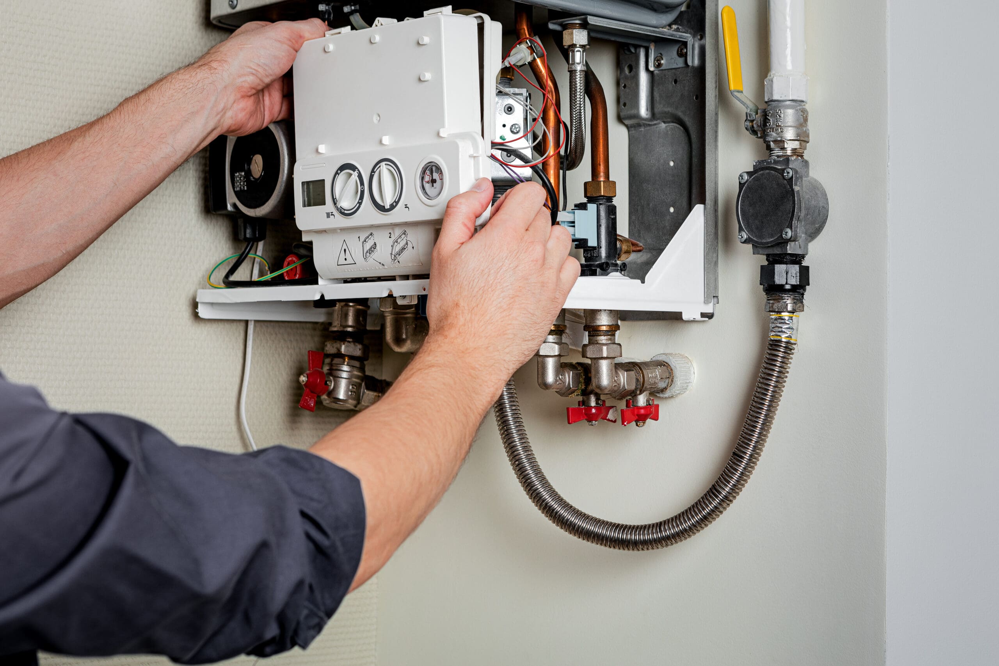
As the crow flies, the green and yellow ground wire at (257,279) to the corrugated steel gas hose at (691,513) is 17.2 in.
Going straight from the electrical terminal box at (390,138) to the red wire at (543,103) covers 5.6 in.
